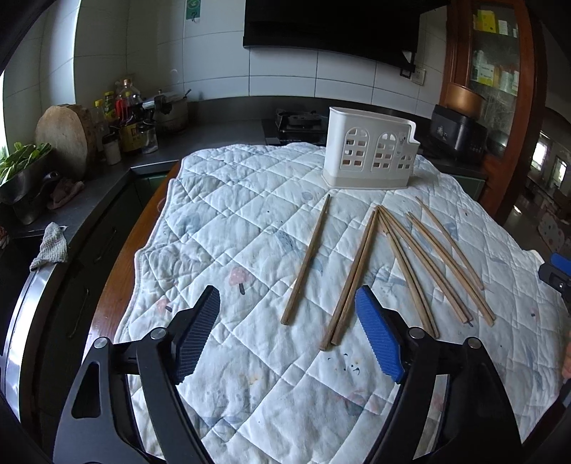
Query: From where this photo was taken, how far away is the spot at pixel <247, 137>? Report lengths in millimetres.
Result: About 717 mm.
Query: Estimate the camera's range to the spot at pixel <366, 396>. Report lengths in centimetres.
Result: About 14.0 cm.
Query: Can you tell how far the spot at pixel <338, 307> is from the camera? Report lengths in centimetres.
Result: About 20.6 cm.
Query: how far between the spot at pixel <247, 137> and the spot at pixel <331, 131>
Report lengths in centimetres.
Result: About 43.8 cm.
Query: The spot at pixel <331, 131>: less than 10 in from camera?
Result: No.
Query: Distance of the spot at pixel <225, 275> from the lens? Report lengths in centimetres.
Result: About 24.0 cm.
